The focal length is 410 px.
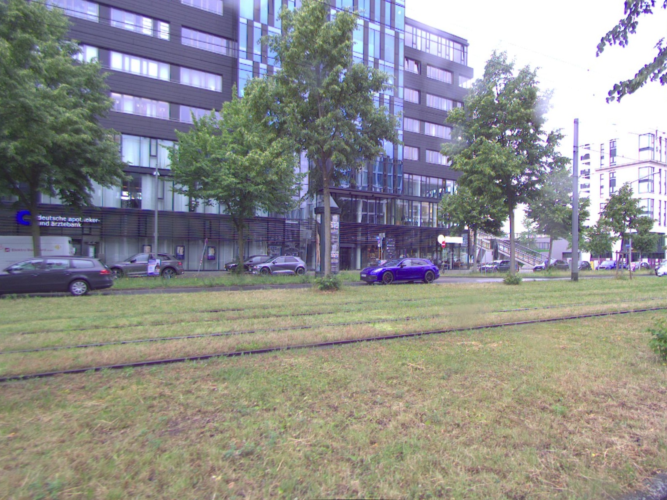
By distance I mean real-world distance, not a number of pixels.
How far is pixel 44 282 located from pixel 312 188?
10.3 metres

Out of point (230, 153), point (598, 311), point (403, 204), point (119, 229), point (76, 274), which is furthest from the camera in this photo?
point (403, 204)

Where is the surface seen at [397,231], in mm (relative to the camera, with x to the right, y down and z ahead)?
(7379, -1990, 46902)

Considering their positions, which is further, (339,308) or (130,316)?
(339,308)

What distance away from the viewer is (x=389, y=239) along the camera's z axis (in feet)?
151

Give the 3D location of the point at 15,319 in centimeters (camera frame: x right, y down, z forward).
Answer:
(-635, 134, 862)

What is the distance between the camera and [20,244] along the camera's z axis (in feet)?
73.1

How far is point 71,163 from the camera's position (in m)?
20.4

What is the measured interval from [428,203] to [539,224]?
15141 millimetres

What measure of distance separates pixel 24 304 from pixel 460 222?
98.2 ft

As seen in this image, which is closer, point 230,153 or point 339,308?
point 339,308

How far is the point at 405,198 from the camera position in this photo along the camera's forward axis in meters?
47.9

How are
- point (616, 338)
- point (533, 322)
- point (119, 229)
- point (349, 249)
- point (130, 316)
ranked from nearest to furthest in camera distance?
point (616, 338) < point (533, 322) < point (130, 316) < point (119, 229) < point (349, 249)

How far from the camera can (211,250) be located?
37.9m

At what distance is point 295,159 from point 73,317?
7766mm

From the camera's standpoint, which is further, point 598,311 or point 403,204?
point 403,204

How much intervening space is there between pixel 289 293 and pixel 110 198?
27072 mm

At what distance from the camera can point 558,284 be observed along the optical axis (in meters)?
18.0

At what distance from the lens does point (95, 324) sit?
8.00 metres

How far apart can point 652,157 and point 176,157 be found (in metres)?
85.7

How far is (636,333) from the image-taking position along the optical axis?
6.91 metres

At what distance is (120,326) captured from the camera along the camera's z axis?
7.62 m

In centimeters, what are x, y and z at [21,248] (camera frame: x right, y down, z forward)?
(-1613, -9, 2226)
